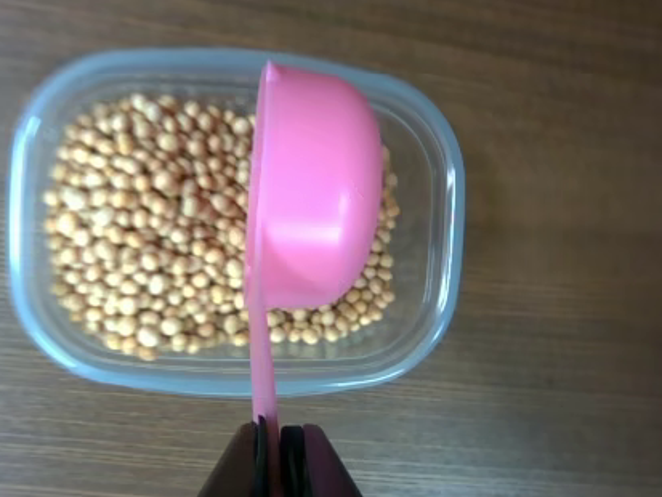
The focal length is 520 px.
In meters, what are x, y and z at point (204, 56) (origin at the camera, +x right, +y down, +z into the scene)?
(-0.044, -0.066, 0.177)

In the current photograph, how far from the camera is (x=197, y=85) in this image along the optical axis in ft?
0.598

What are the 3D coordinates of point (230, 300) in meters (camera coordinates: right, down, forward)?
(-0.040, 0.021, 0.202)

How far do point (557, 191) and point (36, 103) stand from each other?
25.3 cm

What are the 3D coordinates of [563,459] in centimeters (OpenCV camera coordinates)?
(12.8, 11.7, 29.7)

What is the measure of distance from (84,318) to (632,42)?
1.015 feet

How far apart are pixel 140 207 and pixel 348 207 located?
0.093 meters

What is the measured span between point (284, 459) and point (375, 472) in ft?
0.691

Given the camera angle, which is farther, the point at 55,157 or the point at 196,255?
the point at 196,255

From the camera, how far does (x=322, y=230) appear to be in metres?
0.121

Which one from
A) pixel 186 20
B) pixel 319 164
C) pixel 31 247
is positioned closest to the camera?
pixel 319 164

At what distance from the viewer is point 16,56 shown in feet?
0.740

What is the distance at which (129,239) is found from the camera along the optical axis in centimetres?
17.6

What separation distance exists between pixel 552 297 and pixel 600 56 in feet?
0.432

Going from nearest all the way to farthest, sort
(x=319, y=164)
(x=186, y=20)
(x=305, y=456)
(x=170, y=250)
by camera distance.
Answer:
(x=305, y=456), (x=319, y=164), (x=170, y=250), (x=186, y=20)

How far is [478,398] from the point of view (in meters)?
0.284

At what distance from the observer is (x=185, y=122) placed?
19.0 cm

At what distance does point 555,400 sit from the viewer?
29.5 centimetres

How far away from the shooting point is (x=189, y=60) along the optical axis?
175 millimetres

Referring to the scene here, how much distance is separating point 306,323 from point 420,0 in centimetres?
17.3

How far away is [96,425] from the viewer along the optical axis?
239 mm

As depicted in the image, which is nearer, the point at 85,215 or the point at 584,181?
the point at 85,215

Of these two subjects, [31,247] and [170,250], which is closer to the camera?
[31,247]
